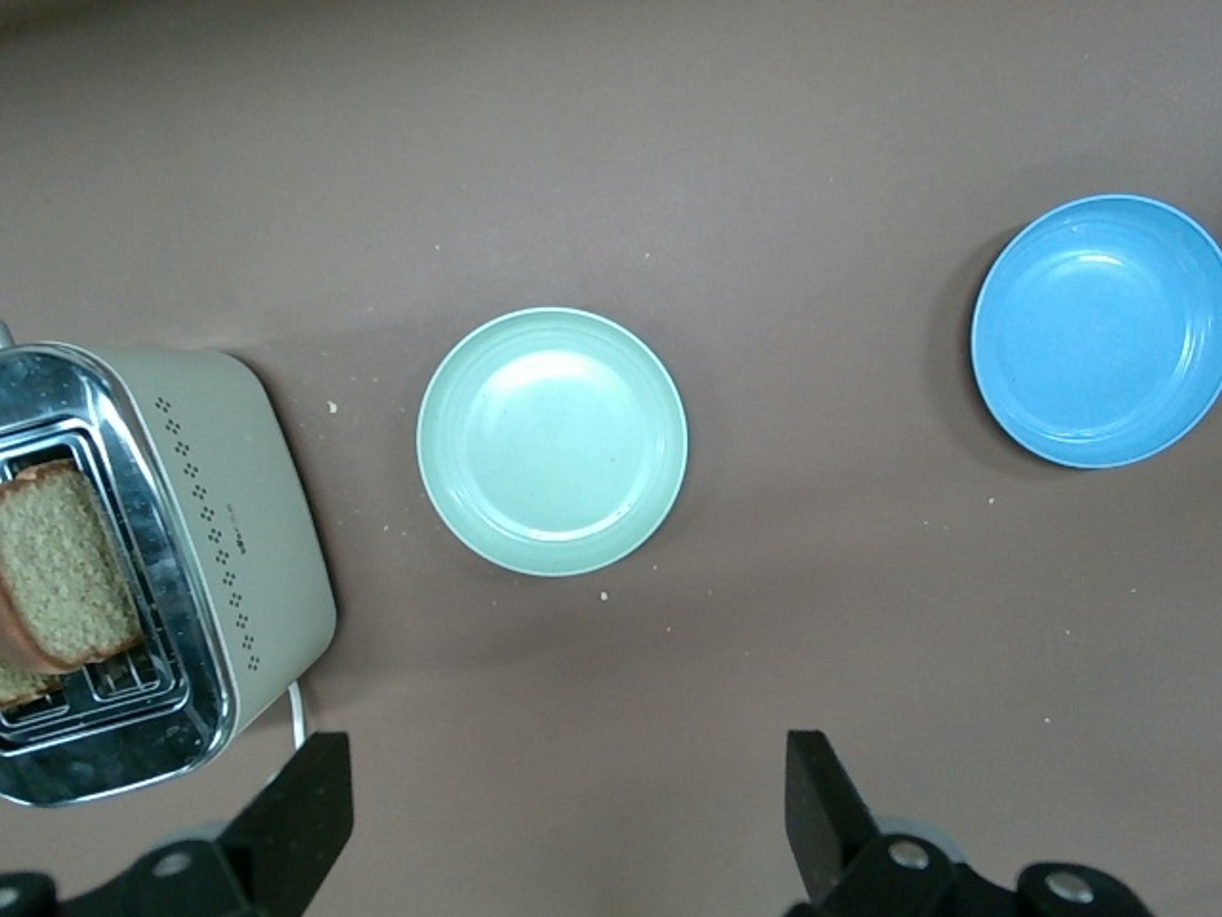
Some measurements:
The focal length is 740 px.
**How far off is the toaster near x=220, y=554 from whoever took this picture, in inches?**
16.9 in

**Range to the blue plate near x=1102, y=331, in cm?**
55.0 cm

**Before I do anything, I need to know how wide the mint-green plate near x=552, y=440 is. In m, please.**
0.200 m

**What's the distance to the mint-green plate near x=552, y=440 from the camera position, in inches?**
22.2 in

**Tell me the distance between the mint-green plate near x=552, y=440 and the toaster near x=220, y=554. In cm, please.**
23.7 cm

